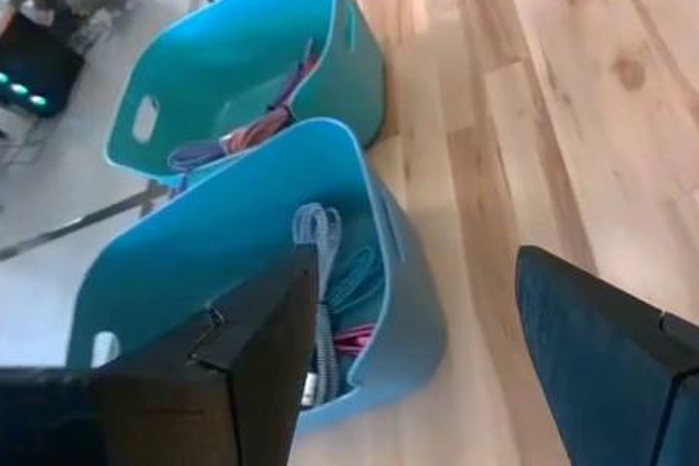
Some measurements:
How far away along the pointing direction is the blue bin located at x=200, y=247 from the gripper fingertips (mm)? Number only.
297
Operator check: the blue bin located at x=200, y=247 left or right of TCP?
left
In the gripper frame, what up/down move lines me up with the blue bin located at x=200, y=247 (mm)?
down: 140
